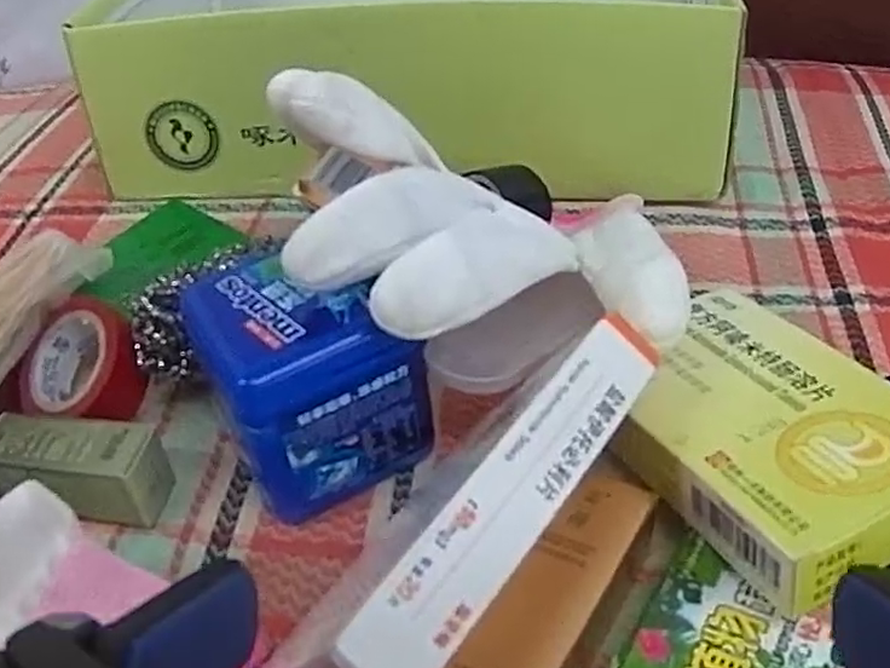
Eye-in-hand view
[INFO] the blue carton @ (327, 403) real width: 4.7 centimeters.
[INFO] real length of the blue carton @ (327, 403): 7.2 centimeters.
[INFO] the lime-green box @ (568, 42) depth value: 32.5 centimeters.
